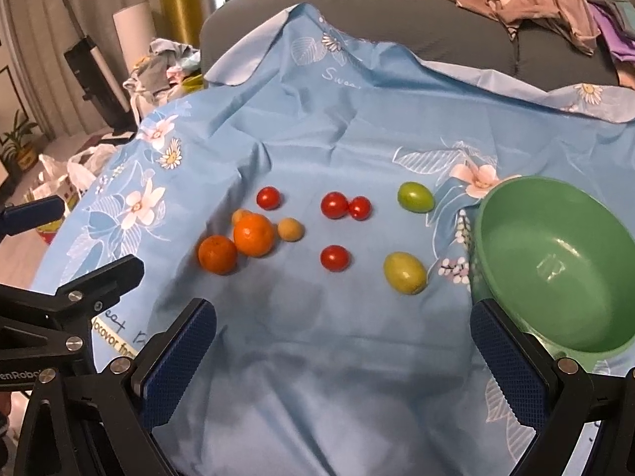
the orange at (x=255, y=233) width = 1.8 inches
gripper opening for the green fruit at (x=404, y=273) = 1.8 inches
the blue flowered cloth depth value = 8.5 inches
